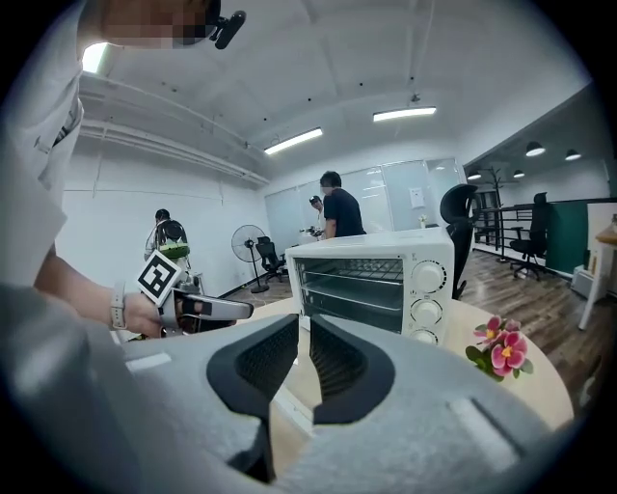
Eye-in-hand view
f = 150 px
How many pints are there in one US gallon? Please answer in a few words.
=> Eight pints
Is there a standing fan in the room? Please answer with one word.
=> Yes
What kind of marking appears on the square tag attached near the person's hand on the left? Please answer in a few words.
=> A black-and-white fiducial marker pattern
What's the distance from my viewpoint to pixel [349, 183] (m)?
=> 3.39 m
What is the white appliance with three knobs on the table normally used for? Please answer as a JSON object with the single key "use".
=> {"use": "baking, toasting or heating food"}
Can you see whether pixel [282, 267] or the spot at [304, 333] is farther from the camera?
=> Pixel [282, 267]
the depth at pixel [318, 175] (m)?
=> 3.61 m
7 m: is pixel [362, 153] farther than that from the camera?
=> No
